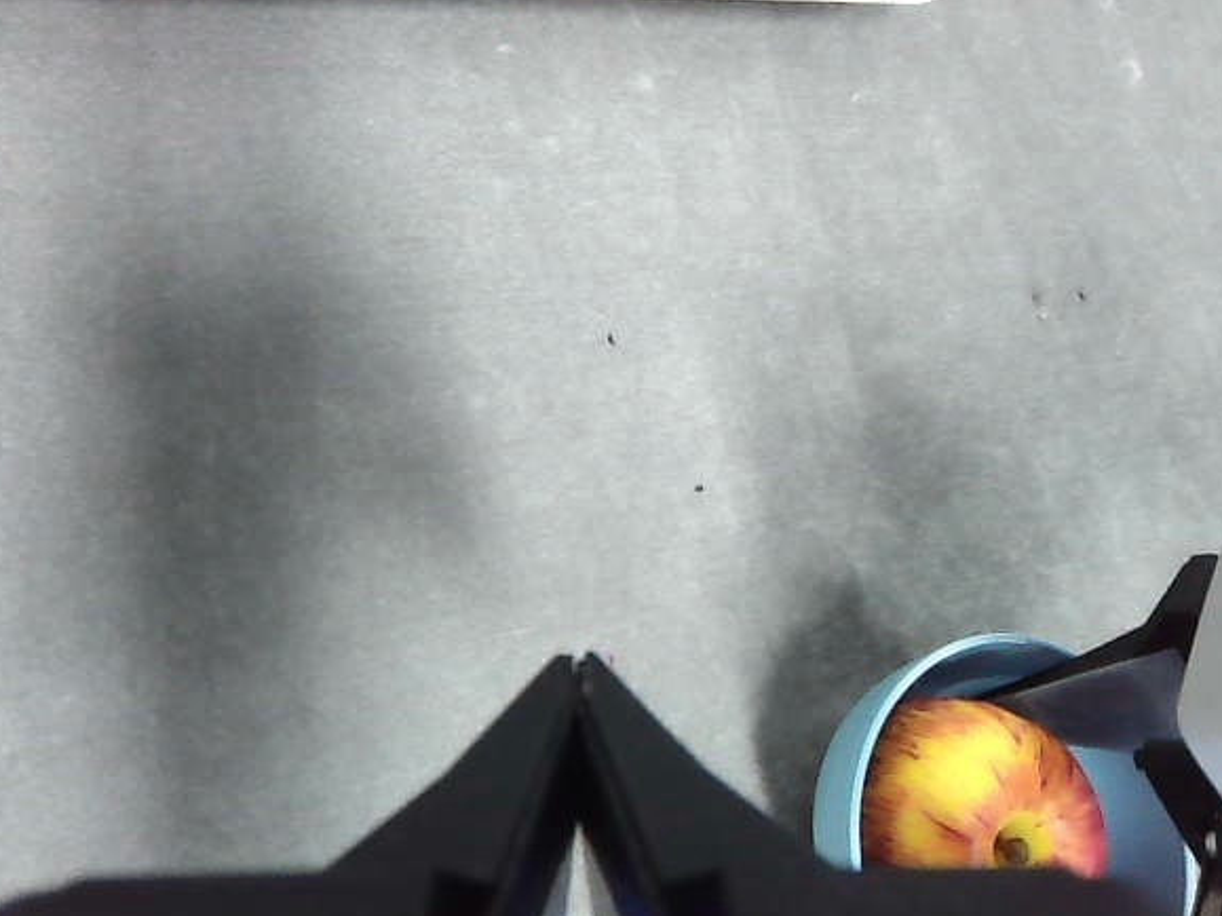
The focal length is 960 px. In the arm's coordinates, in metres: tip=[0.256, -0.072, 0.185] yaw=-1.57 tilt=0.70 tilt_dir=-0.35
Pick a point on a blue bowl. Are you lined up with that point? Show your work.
Blue bowl: at (1147, 853)
Going straight down, the gripper lands at: (415, 757)
Error right in the picture ~ 0.219 m
Error up in the picture ~ -0.029 m
Picture right, in the arm's axes = (cos(yaw), sin(yaw)) = (cos(-1.57), sin(-1.57)) = (0.001, -1.000)
Picture up, in the arm's axes = (-sin(yaw), cos(yaw)) = (1.000, 0.001)
Move = error right * picture right + error up * picture up = 0.219 * (0.001, -1.000) + (-0.029) * (1.000, 0.001) = (-0.029, -0.219) m
Goal = tip + move = (0.256, -0.072) + (-0.029, -0.219) = (0.227, -0.291) m
Distance to move = sqrt((-0.029)**2 + (-0.219)**2) = 0.221 m
Lined up (within 0.02 m)? 0.221 >= 0.02, so no
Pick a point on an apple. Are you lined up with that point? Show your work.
Apple: at (969, 786)
Going straight down, the gripper lands at: (415, 757)
Error right in the picture ~ 0.147 m
Error up in the picture ~ -0.009 m
Picture right, in the arm's axes = (cos(yaw), sin(yaw)) = (cos(-1.57), sin(-1.57)) = (0.001, -1.000)
Picture up, in the arm's axes = (-sin(yaw), cos(yaw)) = (1.000, 0.001)
Move = error right * picture right + error up * picture up = 0.147 * (0.001, -1.000) + (-0.009) * (1.000, 0.001) = (-0.009, -0.147) m
Goal = tip + move = (0.256, -0.072) + (-0.009, -0.147) = (0.247, -0.219) m
Distance to move = sqrt((-0.009)**2 + (-0.147)**2) = 0.147 m
Lined up (within 0.02 m)? 0.147 >= 0.02, so no
